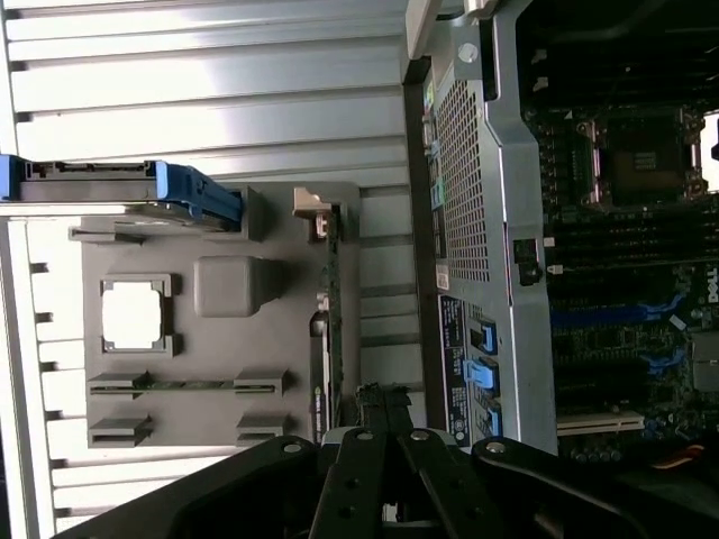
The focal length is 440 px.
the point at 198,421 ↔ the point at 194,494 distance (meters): 0.30
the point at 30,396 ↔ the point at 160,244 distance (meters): 0.17
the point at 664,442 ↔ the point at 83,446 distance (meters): 0.46
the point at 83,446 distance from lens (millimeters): 360
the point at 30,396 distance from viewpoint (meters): 0.36
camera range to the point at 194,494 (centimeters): 8
